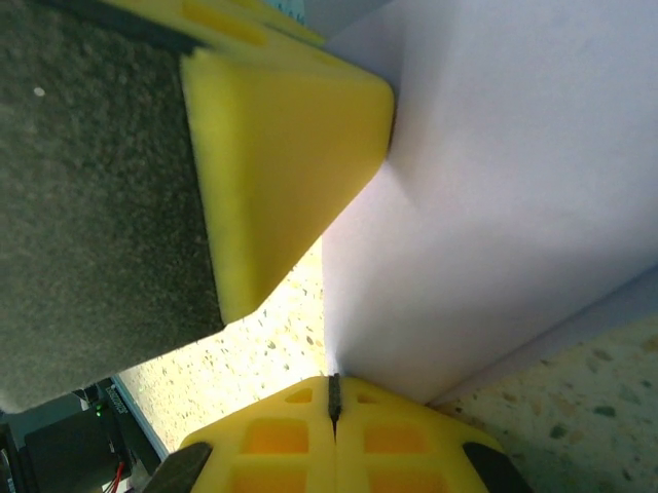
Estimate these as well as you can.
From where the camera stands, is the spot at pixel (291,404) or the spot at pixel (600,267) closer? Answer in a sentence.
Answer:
Of the spot at pixel (291,404) and the spot at pixel (600,267), the camera is closer to the spot at pixel (600,267).
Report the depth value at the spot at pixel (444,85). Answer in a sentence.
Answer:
The camera is separated from the spot at pixel (444,85) by 6.1 cm.
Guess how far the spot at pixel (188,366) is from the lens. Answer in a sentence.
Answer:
From where the picture was taken, the spot at pixel (188,366) is about 18.4 cm away.
